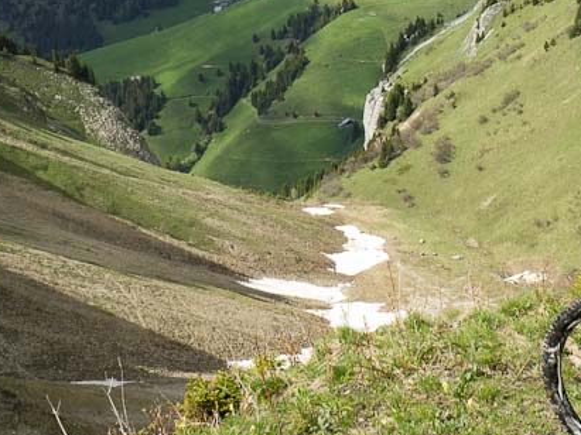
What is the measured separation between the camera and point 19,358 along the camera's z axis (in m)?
29.9

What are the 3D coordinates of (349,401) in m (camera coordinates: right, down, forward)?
(0.87, 2.52, 10.08)

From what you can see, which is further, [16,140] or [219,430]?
[16,140]

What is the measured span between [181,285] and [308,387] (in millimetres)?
37843

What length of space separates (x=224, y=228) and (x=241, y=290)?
1457 centimetres

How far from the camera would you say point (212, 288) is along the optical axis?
2009 inches

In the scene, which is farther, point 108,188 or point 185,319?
point 108,188

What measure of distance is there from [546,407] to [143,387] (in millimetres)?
23209

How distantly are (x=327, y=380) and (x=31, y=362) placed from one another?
2204 cm

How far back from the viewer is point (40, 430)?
23.0 meters

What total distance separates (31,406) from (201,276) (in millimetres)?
31546

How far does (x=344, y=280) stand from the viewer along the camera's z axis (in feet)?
233

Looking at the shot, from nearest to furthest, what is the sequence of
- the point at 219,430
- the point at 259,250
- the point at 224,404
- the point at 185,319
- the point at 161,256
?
the point at 219,430 < the point at 224,404 < the point at 185,319 < the point at 161,256 < the point at 259,250

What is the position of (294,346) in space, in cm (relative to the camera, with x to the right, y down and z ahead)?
(13, 209, 1202)

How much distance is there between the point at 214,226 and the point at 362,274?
16.2m

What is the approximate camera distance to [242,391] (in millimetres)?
11949

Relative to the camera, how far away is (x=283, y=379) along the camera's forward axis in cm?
1161

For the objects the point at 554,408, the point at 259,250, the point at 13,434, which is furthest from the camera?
the point at 259,250

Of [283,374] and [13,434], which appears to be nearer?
[283,374]

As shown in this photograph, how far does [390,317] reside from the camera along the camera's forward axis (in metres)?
56.8

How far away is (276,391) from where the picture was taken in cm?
1119

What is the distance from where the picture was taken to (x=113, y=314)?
37.1 m

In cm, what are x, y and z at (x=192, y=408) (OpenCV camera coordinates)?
(-152, 311, 1244)
